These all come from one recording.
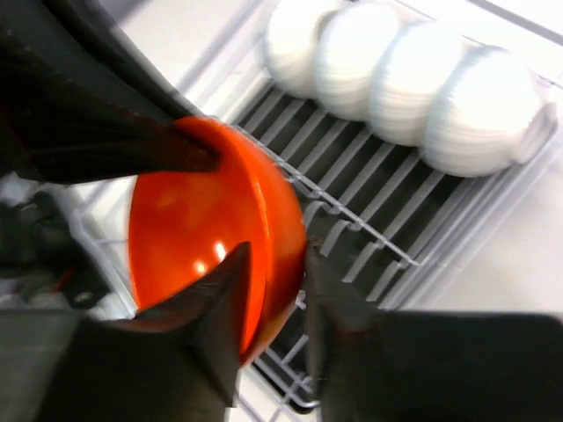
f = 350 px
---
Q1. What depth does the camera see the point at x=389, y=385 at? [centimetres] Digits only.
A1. 3.2

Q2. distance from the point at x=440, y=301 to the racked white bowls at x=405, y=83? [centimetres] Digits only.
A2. 24.7

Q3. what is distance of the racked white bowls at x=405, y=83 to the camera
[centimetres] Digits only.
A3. 29.6

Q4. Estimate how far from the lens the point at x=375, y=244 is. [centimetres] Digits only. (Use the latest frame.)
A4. 36.8

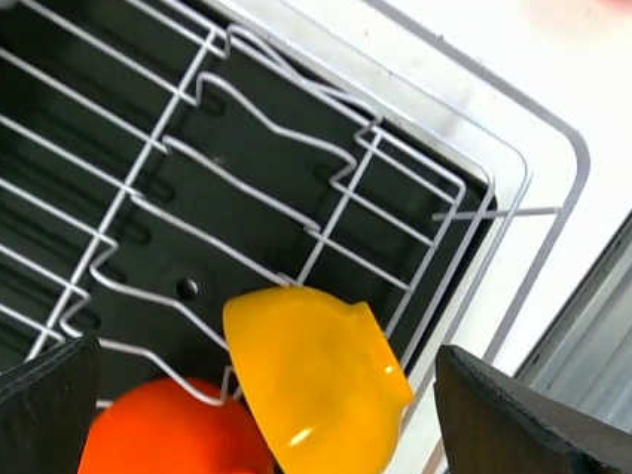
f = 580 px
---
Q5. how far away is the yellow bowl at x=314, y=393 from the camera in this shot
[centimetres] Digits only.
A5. 23.4

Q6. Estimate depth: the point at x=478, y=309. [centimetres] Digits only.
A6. 41.6

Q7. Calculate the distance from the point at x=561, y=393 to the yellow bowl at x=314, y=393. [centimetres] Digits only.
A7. 26.7

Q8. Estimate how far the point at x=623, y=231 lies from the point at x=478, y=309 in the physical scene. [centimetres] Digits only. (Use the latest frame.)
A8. 13.2

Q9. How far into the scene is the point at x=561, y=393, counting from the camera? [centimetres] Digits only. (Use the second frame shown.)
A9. 42.5

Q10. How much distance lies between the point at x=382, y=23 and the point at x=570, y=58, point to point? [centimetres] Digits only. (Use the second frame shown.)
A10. 14.4

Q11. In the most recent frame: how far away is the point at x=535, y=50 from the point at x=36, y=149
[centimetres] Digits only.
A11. 34.7

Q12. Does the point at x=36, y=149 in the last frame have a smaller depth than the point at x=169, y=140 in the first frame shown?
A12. No

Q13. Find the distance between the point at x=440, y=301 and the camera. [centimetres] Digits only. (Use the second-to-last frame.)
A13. 39.4

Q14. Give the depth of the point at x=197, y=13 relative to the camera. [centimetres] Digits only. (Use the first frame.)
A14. 54.2

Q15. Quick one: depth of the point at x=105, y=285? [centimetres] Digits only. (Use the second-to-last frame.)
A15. 48.5

